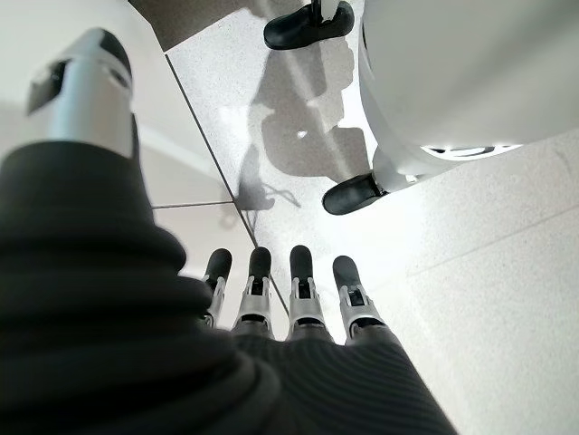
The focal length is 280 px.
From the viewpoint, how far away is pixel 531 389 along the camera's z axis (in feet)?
1.835

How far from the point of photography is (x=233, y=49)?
2.155 ft

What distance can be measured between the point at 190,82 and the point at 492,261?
748mm

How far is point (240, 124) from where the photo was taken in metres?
0.648

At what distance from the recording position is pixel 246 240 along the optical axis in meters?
0.528

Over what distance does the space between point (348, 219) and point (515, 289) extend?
34.3 cm

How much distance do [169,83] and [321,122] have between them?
31.7 cm

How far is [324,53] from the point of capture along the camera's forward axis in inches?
24.82

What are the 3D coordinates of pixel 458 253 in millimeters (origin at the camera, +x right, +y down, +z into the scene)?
(382, 107, 585)

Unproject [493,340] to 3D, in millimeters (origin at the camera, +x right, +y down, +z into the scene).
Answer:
(441, 276, 573)

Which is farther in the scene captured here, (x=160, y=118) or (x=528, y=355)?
(x=528, y=355)

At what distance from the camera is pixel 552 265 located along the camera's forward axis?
0.565m

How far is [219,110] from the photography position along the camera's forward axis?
65.5cm

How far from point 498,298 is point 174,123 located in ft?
2.271

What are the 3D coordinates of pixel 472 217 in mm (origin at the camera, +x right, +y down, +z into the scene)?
(409, 35, 583)

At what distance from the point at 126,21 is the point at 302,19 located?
1.040 ft

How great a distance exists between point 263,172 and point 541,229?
0.564 meters

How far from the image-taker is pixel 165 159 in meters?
0.361

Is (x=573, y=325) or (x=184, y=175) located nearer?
(x=184, y=175)

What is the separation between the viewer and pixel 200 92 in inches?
26.02
